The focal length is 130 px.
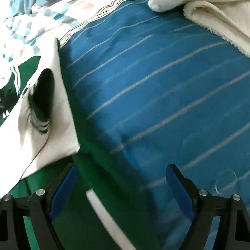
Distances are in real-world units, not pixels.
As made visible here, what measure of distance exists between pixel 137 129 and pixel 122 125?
0.066ft

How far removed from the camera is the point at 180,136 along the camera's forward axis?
5.69 inches

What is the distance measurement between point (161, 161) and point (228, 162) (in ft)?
0.305

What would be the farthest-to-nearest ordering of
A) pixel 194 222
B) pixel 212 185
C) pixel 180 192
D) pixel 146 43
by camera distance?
pixel 146 43
pixel 212 185
pixel 180 192
pixel 194 222

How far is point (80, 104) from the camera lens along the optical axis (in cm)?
19.6

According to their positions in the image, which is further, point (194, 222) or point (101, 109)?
point (101, 109)

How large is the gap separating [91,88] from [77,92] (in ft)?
0.092

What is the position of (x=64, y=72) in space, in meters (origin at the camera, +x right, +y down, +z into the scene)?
(-0.122, -0.109, 0.225)

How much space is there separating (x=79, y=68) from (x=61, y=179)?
0.656 ft

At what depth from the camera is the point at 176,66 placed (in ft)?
0.518

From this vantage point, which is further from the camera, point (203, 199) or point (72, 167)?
point (72, 167)

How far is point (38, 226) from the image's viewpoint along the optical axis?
0.038 m

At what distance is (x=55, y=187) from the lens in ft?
0.235

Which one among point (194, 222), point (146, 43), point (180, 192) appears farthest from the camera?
point (146, 43)

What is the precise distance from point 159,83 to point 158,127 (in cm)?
5.9

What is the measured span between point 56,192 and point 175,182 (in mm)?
88

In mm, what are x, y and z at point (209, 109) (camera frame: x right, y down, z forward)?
(107, -21, 138)

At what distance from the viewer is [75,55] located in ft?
0.737

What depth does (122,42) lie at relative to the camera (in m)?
0.191

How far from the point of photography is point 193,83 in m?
0.148

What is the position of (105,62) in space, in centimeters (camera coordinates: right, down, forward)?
(-3.2, -10.4, 19.5)

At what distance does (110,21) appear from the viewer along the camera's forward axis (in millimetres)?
211

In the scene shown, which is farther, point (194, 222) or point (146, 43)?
point (146, 43)
